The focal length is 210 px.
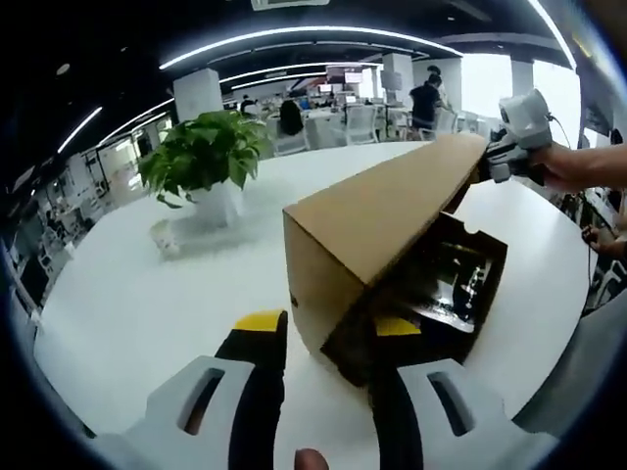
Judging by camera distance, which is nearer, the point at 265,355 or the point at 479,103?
the point at 265,355

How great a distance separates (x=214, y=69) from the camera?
3804 millimetres

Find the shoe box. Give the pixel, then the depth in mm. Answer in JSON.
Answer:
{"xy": [447, 295], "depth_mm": 209}

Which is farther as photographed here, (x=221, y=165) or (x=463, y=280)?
(x=221, y=165)

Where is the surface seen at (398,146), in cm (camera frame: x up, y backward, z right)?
(43.6, -101.0, 40.8)

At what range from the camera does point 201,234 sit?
0.494 metres

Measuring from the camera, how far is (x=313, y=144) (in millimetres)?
3016

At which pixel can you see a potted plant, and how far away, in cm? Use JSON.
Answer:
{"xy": [203, 161], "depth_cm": 38.6}

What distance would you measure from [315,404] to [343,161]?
83.0cm

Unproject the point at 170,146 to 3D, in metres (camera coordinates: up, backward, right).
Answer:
(0.180, -0.345, -0.336)

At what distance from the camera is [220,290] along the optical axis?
0.337m

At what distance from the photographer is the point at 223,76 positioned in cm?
445.2

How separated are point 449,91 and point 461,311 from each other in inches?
258.36

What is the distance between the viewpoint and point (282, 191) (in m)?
0.650

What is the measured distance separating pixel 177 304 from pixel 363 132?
2817mm

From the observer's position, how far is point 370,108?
2482 millimetres

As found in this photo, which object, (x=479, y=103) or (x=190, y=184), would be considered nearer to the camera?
(x=190, y=184)

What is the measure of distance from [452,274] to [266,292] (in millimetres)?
288

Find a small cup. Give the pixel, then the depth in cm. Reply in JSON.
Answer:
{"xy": [165, 237], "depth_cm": 39.5}

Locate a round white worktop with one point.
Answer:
(127, 295)

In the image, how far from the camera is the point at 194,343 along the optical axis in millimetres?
245
